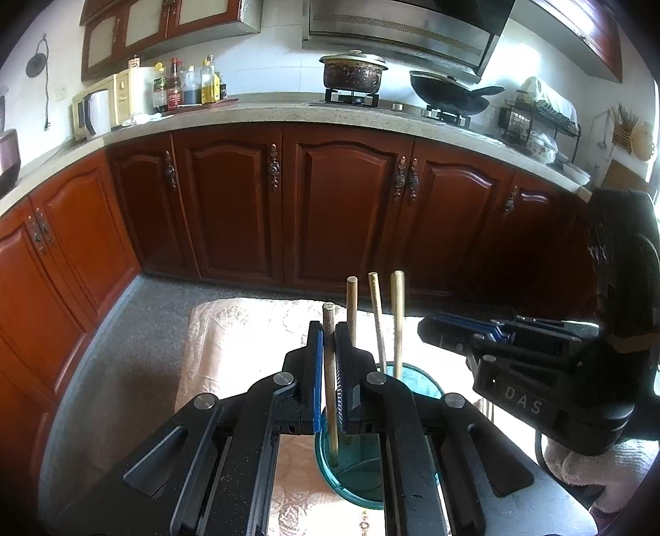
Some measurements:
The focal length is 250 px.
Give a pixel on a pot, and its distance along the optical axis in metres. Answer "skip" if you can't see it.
(352, 71), 0.663 m
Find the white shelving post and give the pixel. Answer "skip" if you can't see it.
skip
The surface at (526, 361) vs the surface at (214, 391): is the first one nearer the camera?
Yes.
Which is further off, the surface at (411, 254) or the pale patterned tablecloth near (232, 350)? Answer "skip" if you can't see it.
The surface at (411, 254).
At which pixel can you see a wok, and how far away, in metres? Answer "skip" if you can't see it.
(450, 93), 0.664 m
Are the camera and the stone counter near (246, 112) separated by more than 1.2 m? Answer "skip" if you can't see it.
No.
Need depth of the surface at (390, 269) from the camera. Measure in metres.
0.974 m.
